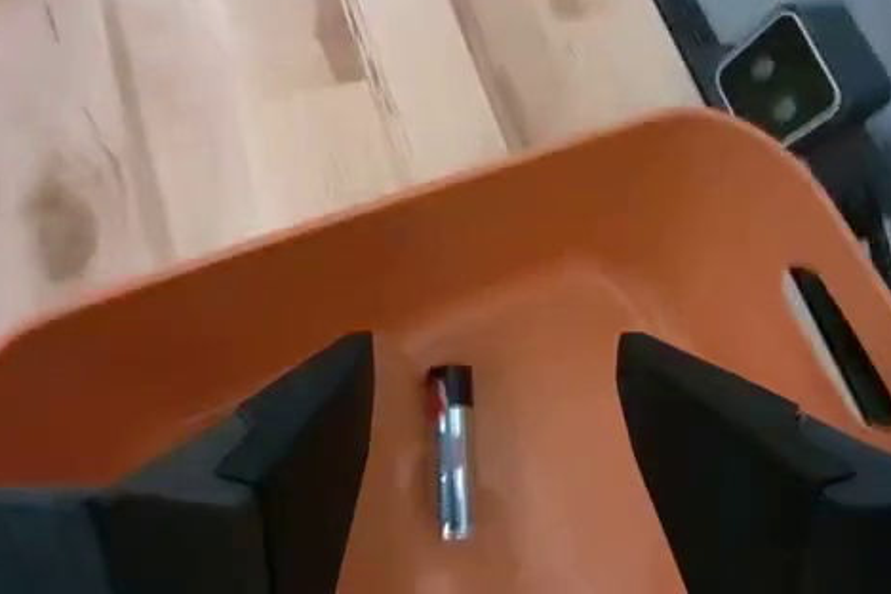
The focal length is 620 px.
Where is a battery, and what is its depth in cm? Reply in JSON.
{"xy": [452, 400], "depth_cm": 19.0}
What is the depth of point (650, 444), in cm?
9.3
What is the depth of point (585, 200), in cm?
18.8
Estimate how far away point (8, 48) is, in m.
0.210
